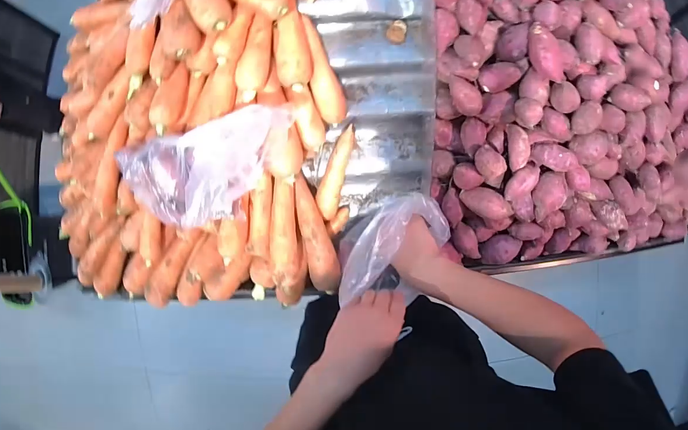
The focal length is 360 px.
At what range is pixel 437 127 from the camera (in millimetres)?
522

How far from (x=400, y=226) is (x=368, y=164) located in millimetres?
144

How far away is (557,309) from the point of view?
41.8cm

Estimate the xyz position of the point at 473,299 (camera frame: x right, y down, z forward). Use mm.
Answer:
(182, 118, 473)

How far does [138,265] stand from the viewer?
58.6 centimetres

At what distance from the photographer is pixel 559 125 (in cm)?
45.2

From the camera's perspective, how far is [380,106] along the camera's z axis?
0.558 metres

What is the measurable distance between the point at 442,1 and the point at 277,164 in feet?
1.113

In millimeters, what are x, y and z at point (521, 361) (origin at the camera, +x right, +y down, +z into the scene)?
(261, 212, 448)

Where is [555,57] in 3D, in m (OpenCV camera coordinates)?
(0.279, -0.211, 0.383)

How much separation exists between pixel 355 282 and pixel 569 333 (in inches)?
12.04

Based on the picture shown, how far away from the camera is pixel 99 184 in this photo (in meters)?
0.509

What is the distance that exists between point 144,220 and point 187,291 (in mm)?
147

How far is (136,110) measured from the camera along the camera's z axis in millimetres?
464

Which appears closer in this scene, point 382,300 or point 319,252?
point 382,300

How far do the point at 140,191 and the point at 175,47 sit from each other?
20.2 cm

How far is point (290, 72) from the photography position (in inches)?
17.68

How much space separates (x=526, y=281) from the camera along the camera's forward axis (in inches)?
80.96

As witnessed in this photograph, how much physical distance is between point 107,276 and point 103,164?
0.237 meters

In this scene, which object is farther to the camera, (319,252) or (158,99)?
(319,252)
